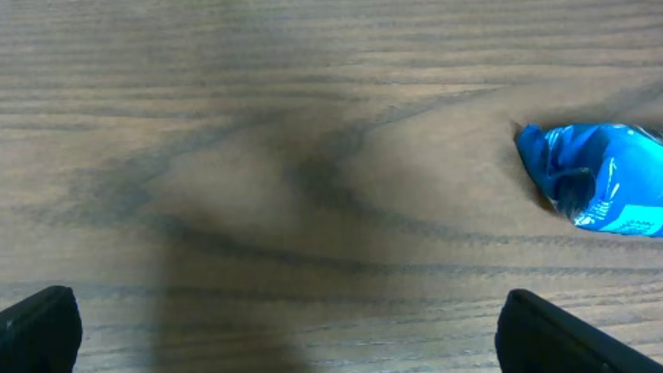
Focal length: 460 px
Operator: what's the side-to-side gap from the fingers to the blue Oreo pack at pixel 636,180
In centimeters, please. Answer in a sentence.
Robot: The sideways correction needed to align the end effector with the blue Oreo pack at pixel 636,180 is 12.9 centimeters right.
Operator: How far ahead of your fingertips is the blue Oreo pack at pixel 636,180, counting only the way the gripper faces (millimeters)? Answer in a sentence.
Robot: The fingertips would draw level with the blue Oreo pack at pixel 636,180 after a forward move of 73 millimeters.
